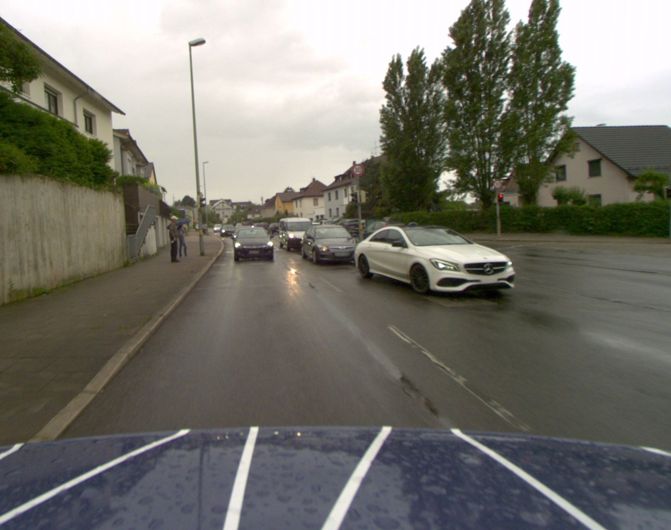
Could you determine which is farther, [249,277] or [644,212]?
[644,212]

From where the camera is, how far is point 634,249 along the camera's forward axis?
19.4 meters

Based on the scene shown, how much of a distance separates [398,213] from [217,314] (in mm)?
30515

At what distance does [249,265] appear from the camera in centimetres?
1548

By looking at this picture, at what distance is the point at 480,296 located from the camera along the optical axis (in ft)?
26.1

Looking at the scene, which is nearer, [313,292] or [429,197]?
[313,292]

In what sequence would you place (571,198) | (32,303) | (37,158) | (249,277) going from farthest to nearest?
(571,198)
(249,277)
(37,158)
(32,303)

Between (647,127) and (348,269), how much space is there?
38.4 metres

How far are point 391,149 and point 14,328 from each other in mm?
32813

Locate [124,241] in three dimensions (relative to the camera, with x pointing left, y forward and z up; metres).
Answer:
(7.93, 13.43, 0.85)

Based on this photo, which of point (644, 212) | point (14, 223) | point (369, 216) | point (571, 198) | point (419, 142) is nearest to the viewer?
point (14, 223)

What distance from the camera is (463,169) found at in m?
28.7

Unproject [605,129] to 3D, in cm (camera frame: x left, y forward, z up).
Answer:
(-2197, 3757, 1159)

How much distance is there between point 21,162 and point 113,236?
5.54m

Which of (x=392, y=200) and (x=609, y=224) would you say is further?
(x=392, y=200)

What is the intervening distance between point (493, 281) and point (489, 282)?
0.23 feet

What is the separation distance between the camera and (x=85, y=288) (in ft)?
30.9

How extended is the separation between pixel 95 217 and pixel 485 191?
1067 inches

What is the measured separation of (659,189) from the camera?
2913 centimetres

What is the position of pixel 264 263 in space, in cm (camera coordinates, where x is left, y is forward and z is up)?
(310, 1639, 6)

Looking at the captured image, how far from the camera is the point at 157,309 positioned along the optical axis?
7042mm

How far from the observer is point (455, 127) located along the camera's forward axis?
30.0 meters

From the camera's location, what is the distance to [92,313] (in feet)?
21.8
